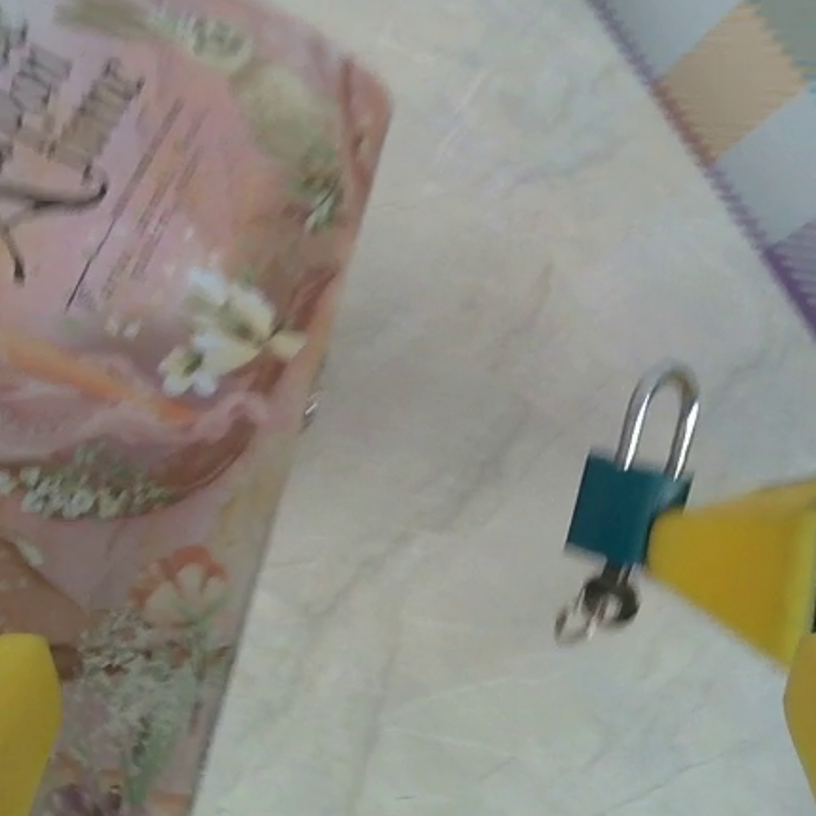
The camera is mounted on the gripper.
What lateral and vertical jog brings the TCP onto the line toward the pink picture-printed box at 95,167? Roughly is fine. Left: 77 millimetres; up: 43 millimetres.
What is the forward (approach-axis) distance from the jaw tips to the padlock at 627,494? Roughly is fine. 76 millimetres.
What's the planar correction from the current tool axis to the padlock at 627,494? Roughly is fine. Right: 48 millimetres; down: 24 millimetres.
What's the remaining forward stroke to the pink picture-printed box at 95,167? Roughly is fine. 116 millimetres.
